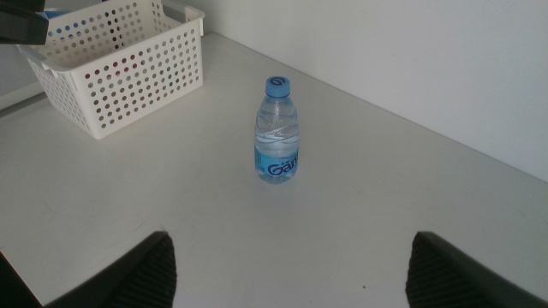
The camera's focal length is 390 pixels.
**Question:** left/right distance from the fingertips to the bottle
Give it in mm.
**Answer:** 4mm to the left

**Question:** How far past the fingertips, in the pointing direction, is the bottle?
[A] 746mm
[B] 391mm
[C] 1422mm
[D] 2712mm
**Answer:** B

